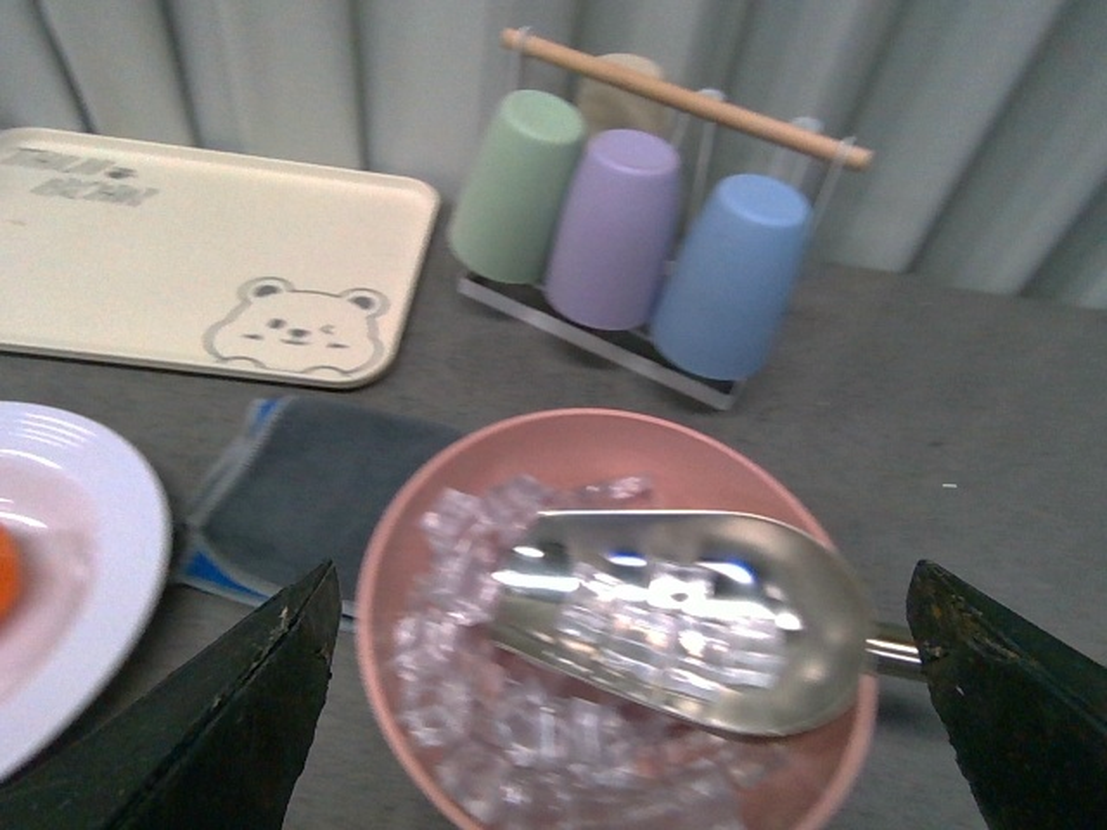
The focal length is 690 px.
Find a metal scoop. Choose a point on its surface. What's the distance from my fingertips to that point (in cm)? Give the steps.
Where the fingertips would meet: at (608, 578), depth ≈ 10.0 cm
Metal scoop: at (716, 618), depth ≈ 28.0 cm
Ahead = object depth - fingertip depth = 28.0 - 10.0 = 18.0 cm
Right of the fingertips ≈ 5.8 cm
Down from the fingertips ≈ 5.7 cm
Straight-line distance = √(ahead² + right² + down²) = √(18.0² + 5.8² + 5.7²) = 19.8 cm
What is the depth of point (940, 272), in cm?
68.7
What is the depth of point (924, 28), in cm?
54.8
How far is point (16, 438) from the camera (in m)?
0.367
